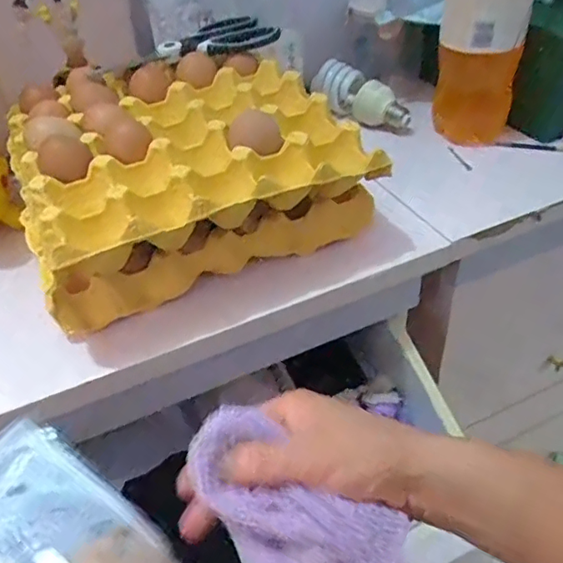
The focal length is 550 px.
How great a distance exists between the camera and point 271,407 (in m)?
0.310

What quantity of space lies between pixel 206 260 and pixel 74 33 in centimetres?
30.3

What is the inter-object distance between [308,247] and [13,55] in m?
0.361

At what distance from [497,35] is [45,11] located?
1.522 ft

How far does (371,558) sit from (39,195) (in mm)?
335

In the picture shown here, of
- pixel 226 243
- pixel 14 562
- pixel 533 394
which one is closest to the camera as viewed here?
pixel 14 562

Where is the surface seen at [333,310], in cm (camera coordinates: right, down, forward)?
(4.7, 2.7, 50.1)

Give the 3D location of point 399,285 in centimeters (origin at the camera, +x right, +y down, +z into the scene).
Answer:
(11.1, 0.4, 51.2)

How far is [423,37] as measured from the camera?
2.144 feet

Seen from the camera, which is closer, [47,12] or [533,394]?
[47,12]

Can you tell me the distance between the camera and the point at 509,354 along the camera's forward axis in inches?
38.69

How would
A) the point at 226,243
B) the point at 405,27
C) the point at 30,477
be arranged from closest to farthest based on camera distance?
1. the point at 30,477
2. the point at 226,243
3. the point at 405,27

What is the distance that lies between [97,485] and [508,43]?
580mm

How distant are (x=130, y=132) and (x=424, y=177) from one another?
1.534ft

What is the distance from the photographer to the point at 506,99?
0.661 m

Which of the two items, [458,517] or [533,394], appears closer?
[458,517]

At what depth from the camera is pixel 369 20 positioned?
0.713m

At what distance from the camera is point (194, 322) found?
0.456 m

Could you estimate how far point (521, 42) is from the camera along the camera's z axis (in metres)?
0.587

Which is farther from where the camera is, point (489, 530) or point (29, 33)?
point (29, 33)

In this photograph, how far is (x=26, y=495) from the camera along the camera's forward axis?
0.282 metres

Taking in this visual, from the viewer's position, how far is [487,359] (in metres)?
1.005

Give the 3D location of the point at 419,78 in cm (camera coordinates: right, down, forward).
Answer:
(18.6, -27.4, 73.3)
